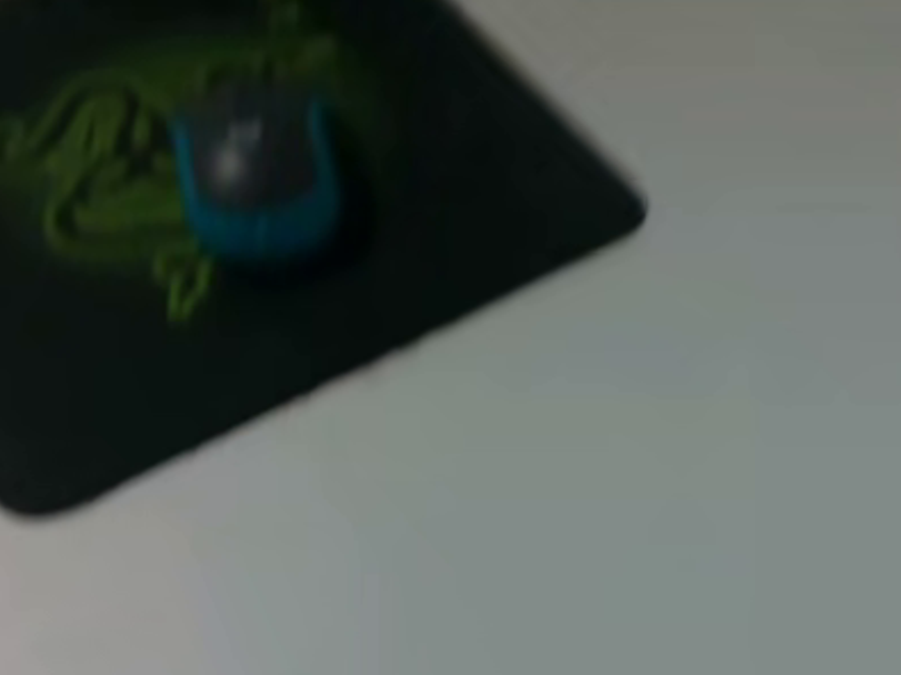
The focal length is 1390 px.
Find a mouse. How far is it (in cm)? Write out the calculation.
Location: (252, 144)
Endpoints: (244, 87), (274, 262)
Apparent size = √((274 − 244)² + (262 − 87)²) = 178 px
Real size ≈ 6.4 cm
Depth = focal length × real size ÷ apparent size = 1390 × 6.4 ÷ 178 = 50.0 cm
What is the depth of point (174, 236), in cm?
51.5
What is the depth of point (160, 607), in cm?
42.6
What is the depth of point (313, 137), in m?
0.496
